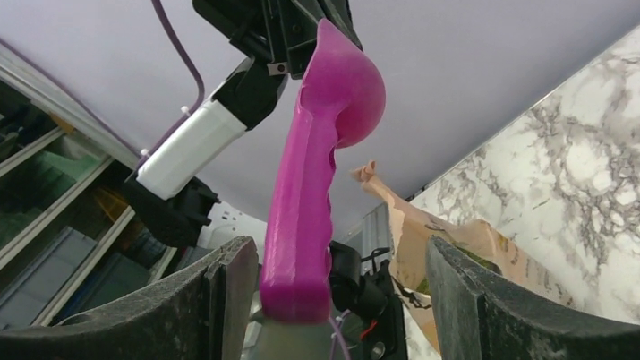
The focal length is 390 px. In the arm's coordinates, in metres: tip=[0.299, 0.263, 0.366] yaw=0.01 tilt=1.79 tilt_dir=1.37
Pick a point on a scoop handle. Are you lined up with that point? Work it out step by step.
Scoop handle: pixel (294, 291)
Going straight down, the gripper lands at: (340, 242)
Offset right in the image ~ 0.000 m
Offset up in the image ~ -0.036 m
Image right, in the arm's axes = (cos(yaw), sin(yaw)) = (cos(0.01), sin(0.01)) = (1.000, 0.010)
Image up, in the arm's axes = (-sin(yaw), cos(yaw)) = (-0.010, 1.000)
Move = offset right * image right + offset up * image up = 0.000 * (1.000, 0.010) + (-0.036) * (-0.010, 1.000) = (0.000, -0.036) m
Target = tip + move = (0.299, 0.263) + (0.000, -0.036) = (0.299, 0.227) m
Distance to move = sqrt(0.000**2 + (-0.036)**2) = 0.036 m
Lined up (within 0.02 m)? 0.036 >= 0.02, so no
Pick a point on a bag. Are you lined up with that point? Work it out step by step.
Bag: pixel (473, 237)
Going straight down, the gripper lands at: (340, 242)
Offset right in the image ~ -0.003 m
Offset up in the image ~ 0.138 m
Image right, in the arm's axes = (cos(yaw), sin(yaw)) = (cos(0.01), sin(0.01)) = (1.000, 0.010)
Image up, in the arm's axes = (-sin(yaw), cos(yaw)) = (-0.010, 1.000)
Move = offset right * image right + offset up * image up = -0.003 * (1.000, 0.010) + 0.138 * (-0.010, 1.000) = (-0.004, 0.138) m
Target = tip + move = (0.299, 0.263) + (-0.004, 0.138) = (0.295, 0.401) m
Distance to move = sqrt((-0.004)**2 + 0.138**2) = 0.138 m
Lined up (within 0.02 m)? 0.138 >= 0.02, so no
